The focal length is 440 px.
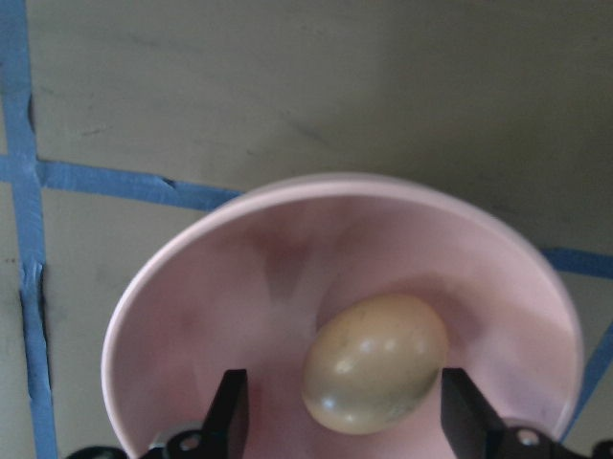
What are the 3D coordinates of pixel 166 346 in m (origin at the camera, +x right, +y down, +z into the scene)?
(-0.046, 0.037, 0.140)

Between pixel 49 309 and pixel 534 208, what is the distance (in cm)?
19.2

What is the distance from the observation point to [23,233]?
0.164m

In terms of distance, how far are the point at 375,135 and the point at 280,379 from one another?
100 millimetres

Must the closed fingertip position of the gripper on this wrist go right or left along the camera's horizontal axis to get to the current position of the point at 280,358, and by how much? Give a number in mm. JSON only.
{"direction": "left", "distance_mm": 24}

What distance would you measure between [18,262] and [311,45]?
13.6 centimetres

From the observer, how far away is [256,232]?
0.147 metres

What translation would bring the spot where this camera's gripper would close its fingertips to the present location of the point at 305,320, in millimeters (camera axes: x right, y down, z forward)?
(-14, -23, 11)

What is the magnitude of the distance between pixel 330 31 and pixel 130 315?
0.331ft

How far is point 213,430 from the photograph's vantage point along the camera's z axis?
0.372 ft

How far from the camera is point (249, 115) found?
146mm

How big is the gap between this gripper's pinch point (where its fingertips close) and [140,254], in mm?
91

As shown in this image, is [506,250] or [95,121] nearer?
[506,250]

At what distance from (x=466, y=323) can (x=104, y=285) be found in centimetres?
13.6

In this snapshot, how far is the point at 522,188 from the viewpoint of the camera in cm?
15.8

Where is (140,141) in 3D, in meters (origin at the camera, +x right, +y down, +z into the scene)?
(-0.058, -0.030, 0.150)

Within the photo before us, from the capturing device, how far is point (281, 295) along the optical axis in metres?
0.165

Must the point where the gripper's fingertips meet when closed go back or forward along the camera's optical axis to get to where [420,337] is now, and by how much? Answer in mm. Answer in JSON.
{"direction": "back", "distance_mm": 19}

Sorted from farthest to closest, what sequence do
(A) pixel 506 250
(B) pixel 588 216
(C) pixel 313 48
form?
(B) pixel 588 216 → (C) pixel 313 48 → (A) pixel 506 250

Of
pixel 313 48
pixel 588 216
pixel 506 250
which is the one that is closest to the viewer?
pixel 506 250

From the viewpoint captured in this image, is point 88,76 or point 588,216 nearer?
point 88,76

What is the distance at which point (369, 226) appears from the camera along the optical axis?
15.2 cm

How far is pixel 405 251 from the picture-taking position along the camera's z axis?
15.2cm

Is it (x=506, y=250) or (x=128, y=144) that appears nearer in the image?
(x=506, y=250)

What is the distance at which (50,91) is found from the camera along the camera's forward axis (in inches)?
5.65

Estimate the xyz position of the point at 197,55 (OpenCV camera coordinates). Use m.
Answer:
(-0.035, -0.054, 0.139)

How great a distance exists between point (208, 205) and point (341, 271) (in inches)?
2.12
